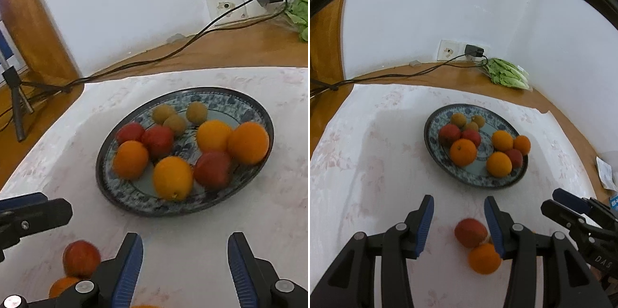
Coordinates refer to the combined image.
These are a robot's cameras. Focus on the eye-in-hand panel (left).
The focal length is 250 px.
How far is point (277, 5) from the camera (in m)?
0.475
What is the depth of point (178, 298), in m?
0.156
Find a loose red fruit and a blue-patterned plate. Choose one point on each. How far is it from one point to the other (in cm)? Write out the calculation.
Loose red fruit: pixel (81, 257), depth ≈ 16.6 cm
Blue-patterned plate: pixel (251, 105), depth ≈ 24.3 cm
Difference in the image plane ≈ 19.6 cm
Depth difference = 24.3 - 16.6 = 7.7 cm
Total distance = √(difference in the image plane² + depth difference²) = √(19.6² + 7.7²) = 21.1 cm
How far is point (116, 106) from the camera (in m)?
0.353
